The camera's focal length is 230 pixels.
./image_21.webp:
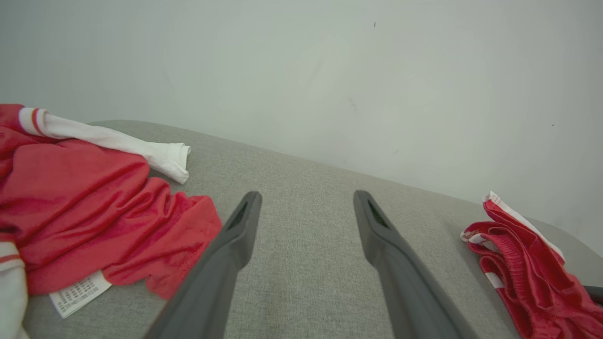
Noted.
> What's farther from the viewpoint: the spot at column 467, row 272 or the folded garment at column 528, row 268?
My answer is the spot at column 467, row 272.
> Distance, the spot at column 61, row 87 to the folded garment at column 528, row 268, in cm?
Roughly 87.6 cm.
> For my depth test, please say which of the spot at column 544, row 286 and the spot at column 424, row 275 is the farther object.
The spot at column 544, row 286 is the farther one.
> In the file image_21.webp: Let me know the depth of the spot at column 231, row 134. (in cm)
Its depth is about 57.8 cm.
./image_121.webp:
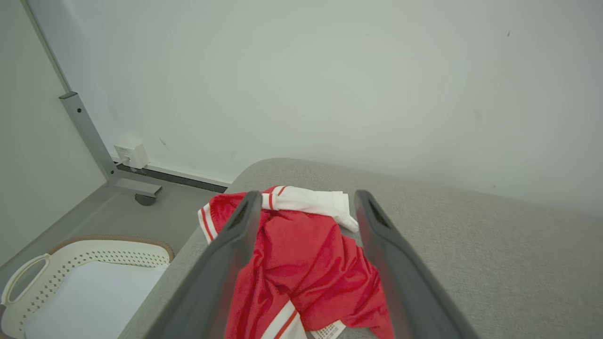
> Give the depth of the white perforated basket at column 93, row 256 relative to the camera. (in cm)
Its depth is about 54.9 cm.
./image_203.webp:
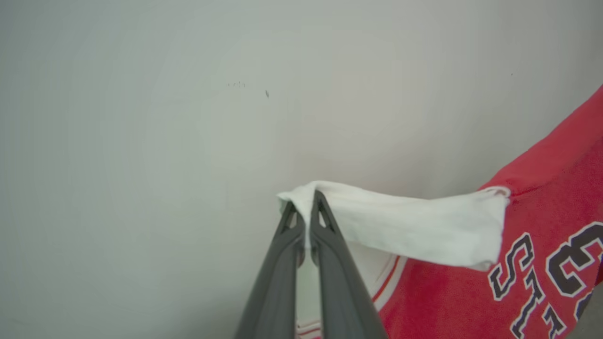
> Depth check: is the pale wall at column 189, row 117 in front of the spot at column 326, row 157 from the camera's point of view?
Yes
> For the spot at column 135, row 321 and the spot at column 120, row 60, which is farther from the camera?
The farther one is the spot at column 135, row 321.
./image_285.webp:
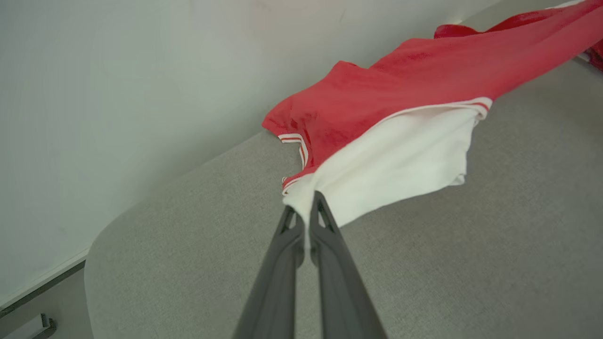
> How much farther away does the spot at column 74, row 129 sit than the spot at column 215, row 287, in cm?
It's 9.8 cm farther away.
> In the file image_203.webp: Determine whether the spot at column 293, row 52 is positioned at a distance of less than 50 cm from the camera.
Yes
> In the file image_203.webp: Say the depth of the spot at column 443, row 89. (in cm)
Somewhere near 36.5 cm.
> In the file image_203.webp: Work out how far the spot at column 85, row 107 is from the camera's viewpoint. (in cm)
23.6 cm, roughly.
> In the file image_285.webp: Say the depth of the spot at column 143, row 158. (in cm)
The spot at column 143, row 158 sits about 49.7 cm away.
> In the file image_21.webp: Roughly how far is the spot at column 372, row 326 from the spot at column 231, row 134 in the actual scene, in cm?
It's about 50.4 cm.
